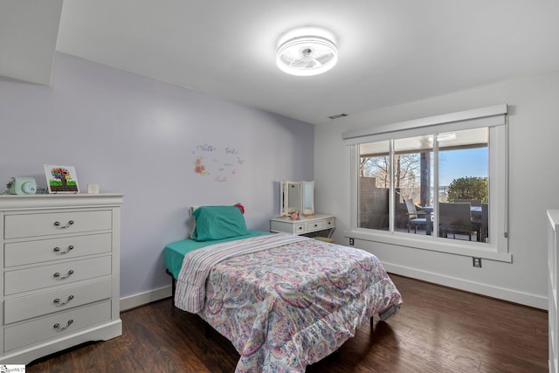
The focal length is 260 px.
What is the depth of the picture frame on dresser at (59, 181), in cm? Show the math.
Edges: (46, 179), (77, 179)
True size ~ 24.3 cm
Size in the image = 77 - 46 = 31 px
Distance = focal length * true size / size in the image = 260 * 24.3 / 31 = 203.8 cm
